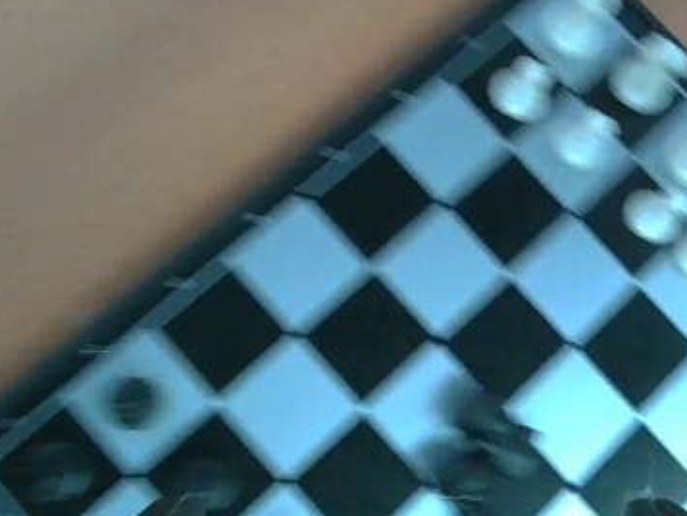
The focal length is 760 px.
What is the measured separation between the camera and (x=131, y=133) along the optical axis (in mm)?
266

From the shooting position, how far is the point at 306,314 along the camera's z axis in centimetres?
23.9

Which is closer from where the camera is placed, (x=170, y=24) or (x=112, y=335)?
(x=112, y=335)

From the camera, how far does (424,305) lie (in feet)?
0.791

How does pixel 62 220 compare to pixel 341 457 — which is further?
pixel 62 220

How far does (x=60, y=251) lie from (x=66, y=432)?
0.202 ft

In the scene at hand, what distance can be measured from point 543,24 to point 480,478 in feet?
0.518

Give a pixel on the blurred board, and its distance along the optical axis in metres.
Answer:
[381, 330], 0.239 metres

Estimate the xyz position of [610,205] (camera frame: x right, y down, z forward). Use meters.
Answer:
(0.092, -0.018, 0.251)

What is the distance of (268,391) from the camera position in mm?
234

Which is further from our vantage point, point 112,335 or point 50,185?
point 50,185

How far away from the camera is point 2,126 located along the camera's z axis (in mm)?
265

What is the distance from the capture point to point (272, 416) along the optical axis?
9.14 inches

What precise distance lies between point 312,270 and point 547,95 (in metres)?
0.102

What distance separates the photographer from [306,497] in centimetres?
22.7

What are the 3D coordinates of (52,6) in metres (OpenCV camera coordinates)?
(-0.101, -0.088, 0.274)

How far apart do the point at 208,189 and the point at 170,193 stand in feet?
0.042

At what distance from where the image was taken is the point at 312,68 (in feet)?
0.898
